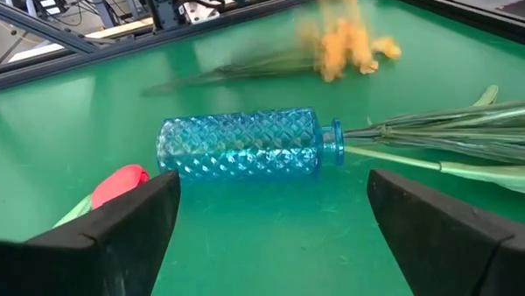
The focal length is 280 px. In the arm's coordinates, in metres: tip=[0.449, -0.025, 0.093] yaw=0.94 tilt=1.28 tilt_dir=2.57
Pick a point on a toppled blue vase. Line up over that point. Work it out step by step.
Toppled blue vase: at (245, 144)
Going straight down, the gripper lands at: (290, 293)
Error right in the image ≈ -0.018 m
Error up in the image ≈ 0.084 m
Image right, in the arm's axes = (cos(yaw), sin(yaw)) = (cos(0.94), sin(0.94)) = (0.590, 0.808)
Image up, in the arm's axes = (-sin(yaw), cos(yaw)) = (-0.808, 0.590)
Move = error right · image right + error up · image up = -0.018 · (0.590, 0.808) + 0.084 · (-0.808, 0.590) = (-0.078, 0.035) m
Target = tip + move = (0.449, -0.025) + (-0.078, 0.035) = (0.371, 0.010) m
Distance to move = √((-0.078)² + 0.035²) = 0.085 m
Lined up already (within 0.02 m)? 0.085 ≥ 0.02, so no
